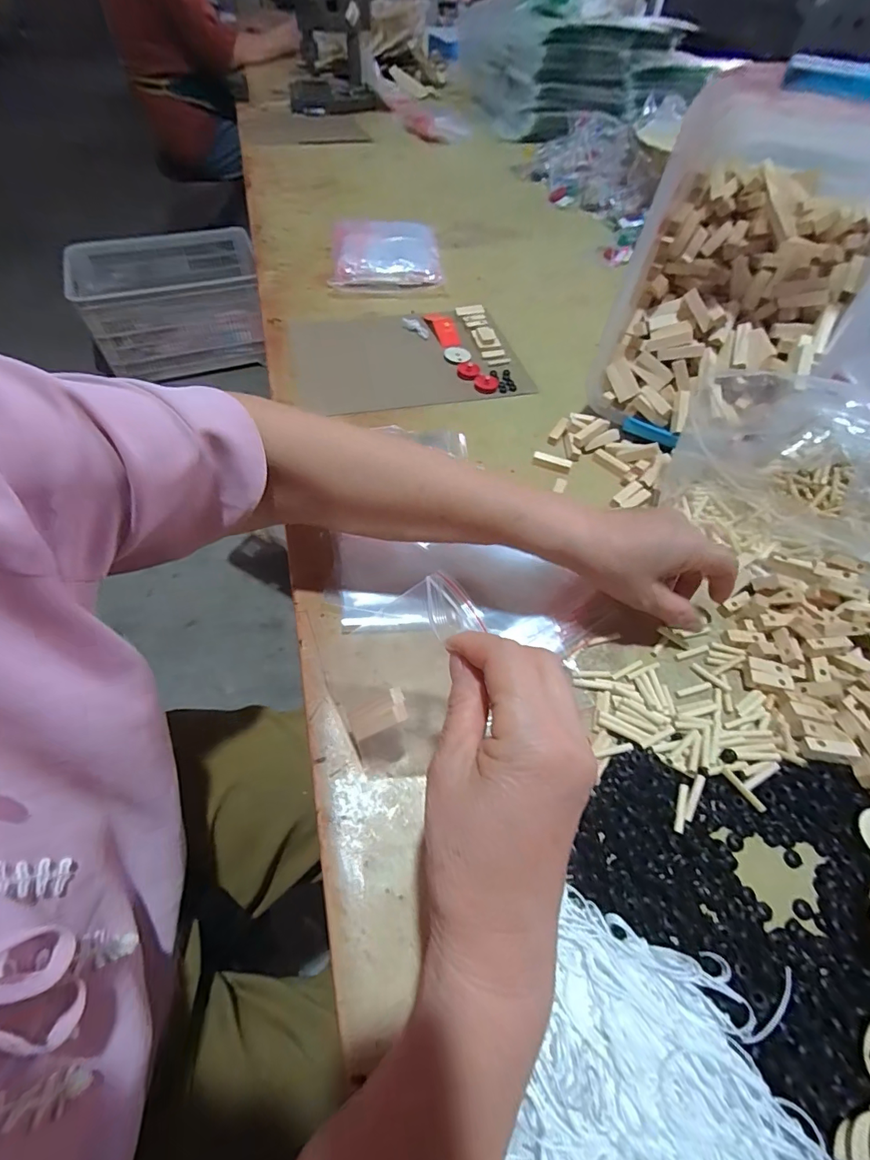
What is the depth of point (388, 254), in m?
0.733
